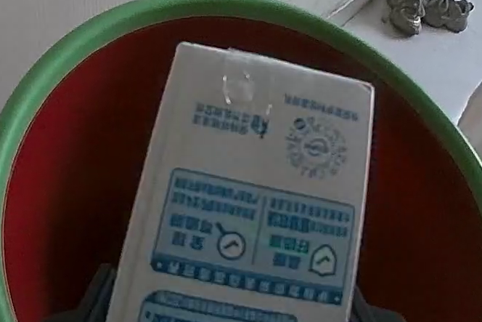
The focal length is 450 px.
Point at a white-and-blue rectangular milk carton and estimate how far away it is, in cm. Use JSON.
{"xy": [235, 286], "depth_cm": 9.1}
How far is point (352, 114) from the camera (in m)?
0.104
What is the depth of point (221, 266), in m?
0.091
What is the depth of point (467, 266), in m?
0.193
